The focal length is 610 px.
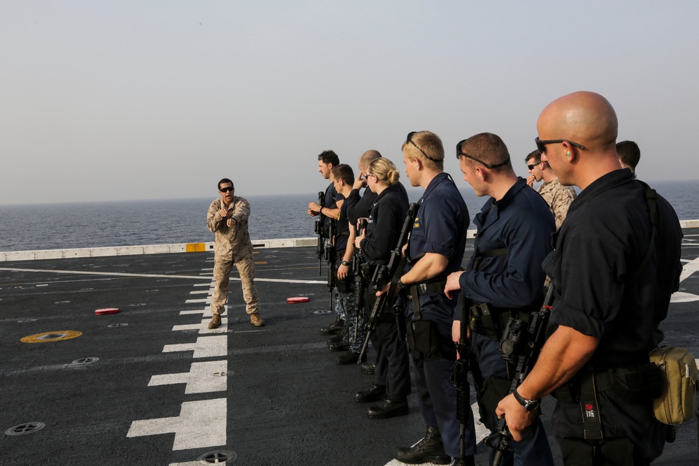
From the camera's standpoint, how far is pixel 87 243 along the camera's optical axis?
206 ft

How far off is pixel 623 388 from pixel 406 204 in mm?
3446

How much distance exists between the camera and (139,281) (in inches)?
547

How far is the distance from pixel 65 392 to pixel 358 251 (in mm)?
3353

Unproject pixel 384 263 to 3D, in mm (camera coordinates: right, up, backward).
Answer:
(306, -272, -5379)

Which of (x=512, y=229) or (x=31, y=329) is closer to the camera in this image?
(x=512, y=229)

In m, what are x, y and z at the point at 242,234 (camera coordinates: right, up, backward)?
(-1.58, -0.02, -8.96)

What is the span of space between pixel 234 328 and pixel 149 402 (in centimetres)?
306

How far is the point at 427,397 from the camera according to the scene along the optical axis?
4.45 metres

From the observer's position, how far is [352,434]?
4.86 meters

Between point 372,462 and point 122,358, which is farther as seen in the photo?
point 122,358

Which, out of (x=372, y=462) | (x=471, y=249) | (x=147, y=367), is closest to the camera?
(x=372, y=462)

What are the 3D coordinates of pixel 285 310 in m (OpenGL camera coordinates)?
(-1.05, -1.27, -9.95)

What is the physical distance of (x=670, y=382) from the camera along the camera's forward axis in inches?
89.7

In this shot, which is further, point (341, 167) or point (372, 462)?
point (341, 167)

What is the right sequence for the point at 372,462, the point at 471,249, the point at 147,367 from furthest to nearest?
the point at 471,249 → the point at 147,367 → the point at 372,462

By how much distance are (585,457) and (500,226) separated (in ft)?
4.43

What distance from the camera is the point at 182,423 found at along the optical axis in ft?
16.8

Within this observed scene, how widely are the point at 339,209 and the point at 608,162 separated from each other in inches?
220

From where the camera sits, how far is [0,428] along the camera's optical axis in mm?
5164

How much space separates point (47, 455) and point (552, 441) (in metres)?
3.82

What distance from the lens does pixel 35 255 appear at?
2020cm

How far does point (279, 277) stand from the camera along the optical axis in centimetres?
1395
